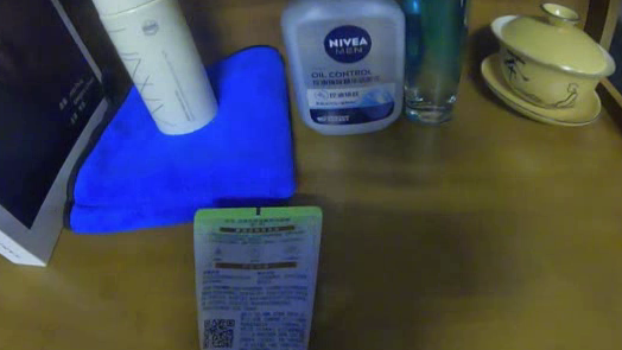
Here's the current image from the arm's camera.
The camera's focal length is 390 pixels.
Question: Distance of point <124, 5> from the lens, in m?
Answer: 0.155 m or so.

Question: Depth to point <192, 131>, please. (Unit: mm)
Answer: Roughly 220 mm from the viewpoint.

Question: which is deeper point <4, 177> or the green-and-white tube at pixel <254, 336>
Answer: Point <4, 177> lies farther out.

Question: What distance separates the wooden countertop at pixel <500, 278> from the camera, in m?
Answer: Maybe 0.158 m.

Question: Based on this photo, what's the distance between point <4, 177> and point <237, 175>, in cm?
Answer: Around 12.8 cm, point to point.

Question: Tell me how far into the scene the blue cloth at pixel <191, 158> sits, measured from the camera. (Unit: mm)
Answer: The depth is 200 mm.

